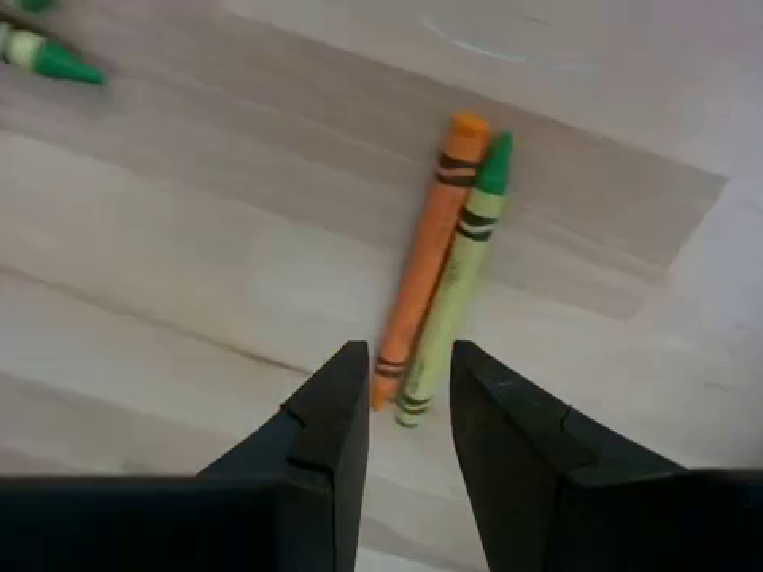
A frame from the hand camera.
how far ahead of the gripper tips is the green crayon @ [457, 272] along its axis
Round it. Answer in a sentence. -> Depth-wise, along the approach, the green crayon @ [457, 272] lies in front of the fingers by 3 cm.
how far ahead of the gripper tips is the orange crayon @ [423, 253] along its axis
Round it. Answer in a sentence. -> Depth-wise, along the approach, the orange crayon @ [423, 253] lies in front of the fingers by 3 cm.
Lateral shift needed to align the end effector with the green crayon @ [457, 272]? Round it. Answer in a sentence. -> To be in line with the green crayon @ [457, 272], the fingertips should slide 1 cm right.
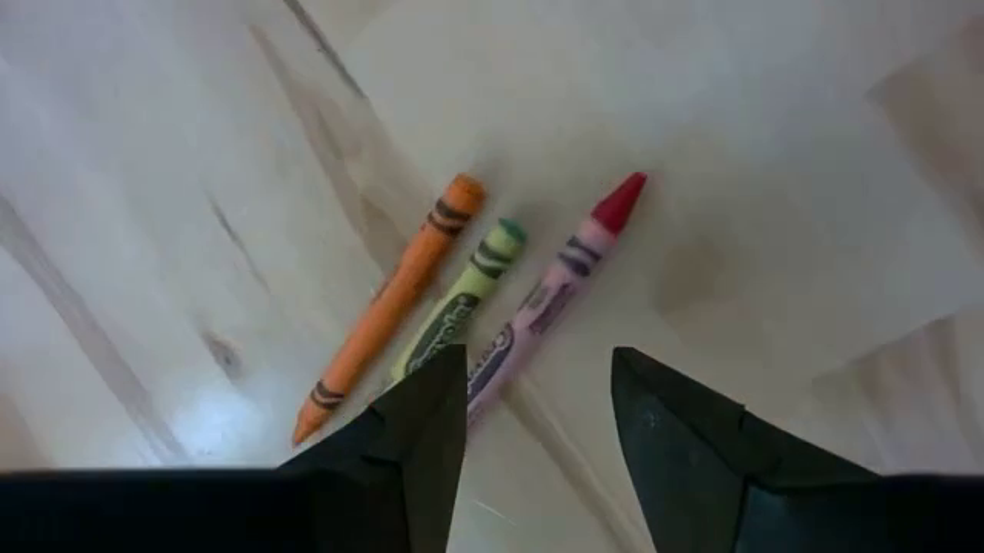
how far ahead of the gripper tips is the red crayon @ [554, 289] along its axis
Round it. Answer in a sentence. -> Depth-wise, along the approach, the red crayon @ [554, 289] lies in front of the fingers by 1 cm.
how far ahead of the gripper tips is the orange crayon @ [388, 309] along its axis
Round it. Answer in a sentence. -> Depth-wise, along the approach, the orange crayon @ [388, 309] lies in front of the fingers by 2 cm.
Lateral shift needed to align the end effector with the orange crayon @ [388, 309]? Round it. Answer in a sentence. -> To be in line with the orange crayon @ [388, 309], the fingertips should slide 4 cm left.
